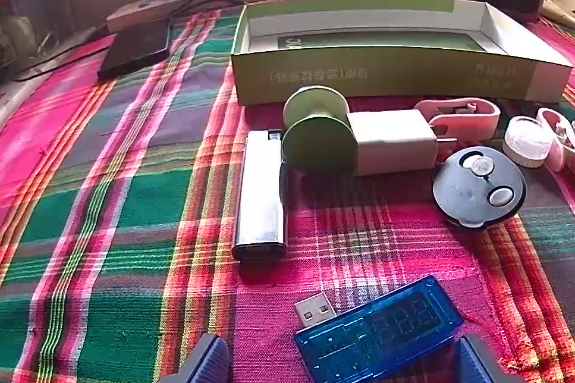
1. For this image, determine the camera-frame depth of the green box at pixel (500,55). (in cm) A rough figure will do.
Around 20 centimetres.
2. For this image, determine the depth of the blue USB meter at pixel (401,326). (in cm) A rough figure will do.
Around 11 centimetres.
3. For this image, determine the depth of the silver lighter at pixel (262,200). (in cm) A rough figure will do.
Around 15 centimetres.
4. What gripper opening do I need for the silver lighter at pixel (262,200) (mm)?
About 21 millimetres, judging by the image.
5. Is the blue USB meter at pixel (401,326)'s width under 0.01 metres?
No.
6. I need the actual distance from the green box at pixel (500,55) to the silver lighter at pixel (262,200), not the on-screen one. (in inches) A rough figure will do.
About 7 inches.
